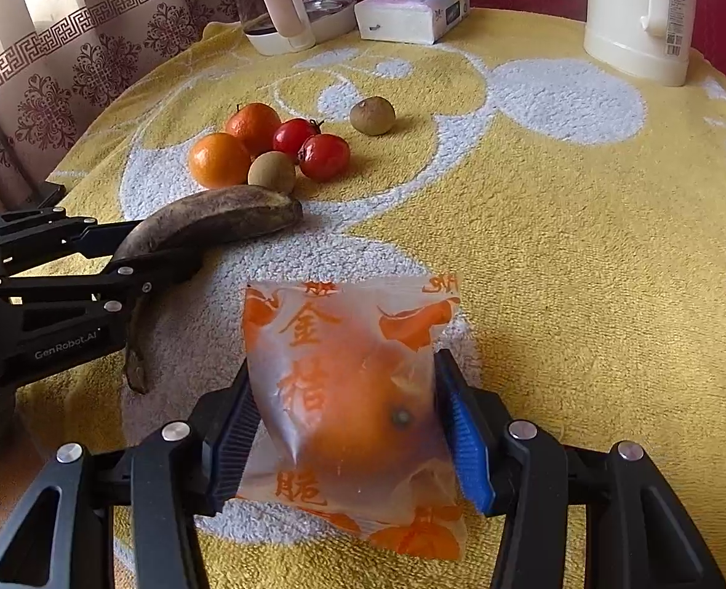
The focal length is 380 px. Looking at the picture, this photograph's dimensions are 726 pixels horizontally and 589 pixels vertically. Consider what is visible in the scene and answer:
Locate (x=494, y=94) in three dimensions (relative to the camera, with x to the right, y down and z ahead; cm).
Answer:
(9.8, -14.3, 23.5)

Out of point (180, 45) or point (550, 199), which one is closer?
point (550, 199)

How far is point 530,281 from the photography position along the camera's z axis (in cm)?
14.8

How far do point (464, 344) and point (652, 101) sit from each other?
0.900ft

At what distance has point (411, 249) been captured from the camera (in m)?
0.168

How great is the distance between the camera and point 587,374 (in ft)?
0.393

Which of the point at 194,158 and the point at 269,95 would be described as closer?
the point at 194,158

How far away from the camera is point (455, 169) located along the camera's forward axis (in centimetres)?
19.6

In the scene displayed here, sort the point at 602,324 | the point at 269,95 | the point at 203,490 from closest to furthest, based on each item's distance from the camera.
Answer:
the point at 203,490 < the point at 602,324 < the point at 269,95

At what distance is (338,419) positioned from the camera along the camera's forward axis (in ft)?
0.299

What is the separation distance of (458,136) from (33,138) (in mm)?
621

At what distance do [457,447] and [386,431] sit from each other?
0.019 meters

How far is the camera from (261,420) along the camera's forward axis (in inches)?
4.04

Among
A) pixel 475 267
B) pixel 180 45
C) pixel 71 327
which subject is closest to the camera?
pixel 71 327

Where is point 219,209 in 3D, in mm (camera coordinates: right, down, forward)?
(-71, -41, 175)

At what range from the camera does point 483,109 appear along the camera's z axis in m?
0.230

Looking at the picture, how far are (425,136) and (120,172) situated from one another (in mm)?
259

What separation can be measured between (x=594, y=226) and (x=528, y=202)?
36 mm

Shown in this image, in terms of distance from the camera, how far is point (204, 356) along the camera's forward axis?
152mm

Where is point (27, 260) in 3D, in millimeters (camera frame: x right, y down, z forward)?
(-171, -13, 137)

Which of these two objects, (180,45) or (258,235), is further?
(180,45)

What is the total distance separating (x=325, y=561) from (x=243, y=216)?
0.154 meters

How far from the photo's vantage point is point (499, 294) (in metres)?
0.147
